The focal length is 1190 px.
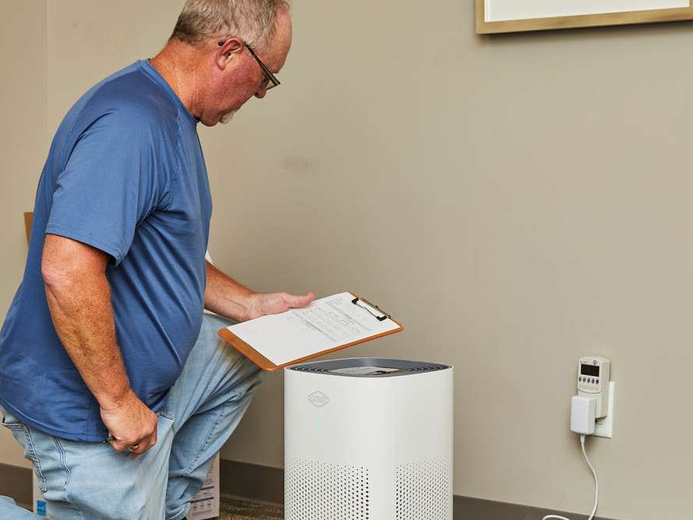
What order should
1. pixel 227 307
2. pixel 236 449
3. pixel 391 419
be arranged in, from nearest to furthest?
pixel 391 419, pixel 227 307, pixel 236 449

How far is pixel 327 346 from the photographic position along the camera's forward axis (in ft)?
7.19

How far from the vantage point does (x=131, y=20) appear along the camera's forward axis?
318 cm

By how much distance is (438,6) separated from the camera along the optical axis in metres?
2.78

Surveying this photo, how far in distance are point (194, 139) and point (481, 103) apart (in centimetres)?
78

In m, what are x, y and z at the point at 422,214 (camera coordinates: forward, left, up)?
(2.80, -0.18, 0.11)

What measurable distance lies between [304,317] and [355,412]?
43cm

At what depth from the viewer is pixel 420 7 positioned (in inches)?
111

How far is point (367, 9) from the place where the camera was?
2.90m

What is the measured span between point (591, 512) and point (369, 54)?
120 cm

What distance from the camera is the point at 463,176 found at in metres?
2.73

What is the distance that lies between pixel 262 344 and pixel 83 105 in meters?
0.53

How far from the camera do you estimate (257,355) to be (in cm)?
215

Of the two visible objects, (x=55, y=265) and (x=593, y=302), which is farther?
(x=593, y=302)

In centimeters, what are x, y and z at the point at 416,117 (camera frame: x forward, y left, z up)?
(281, -17, 34)

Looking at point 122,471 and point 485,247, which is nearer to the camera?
point 122,471

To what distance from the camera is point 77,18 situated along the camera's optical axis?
310cm

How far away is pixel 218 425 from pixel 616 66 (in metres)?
1.13

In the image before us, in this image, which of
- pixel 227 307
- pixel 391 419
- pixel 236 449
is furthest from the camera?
pixel 236 449

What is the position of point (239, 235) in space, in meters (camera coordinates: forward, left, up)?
(3.16, 0.28, 0.06)

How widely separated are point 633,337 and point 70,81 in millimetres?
1570

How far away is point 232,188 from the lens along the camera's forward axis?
3178 mm
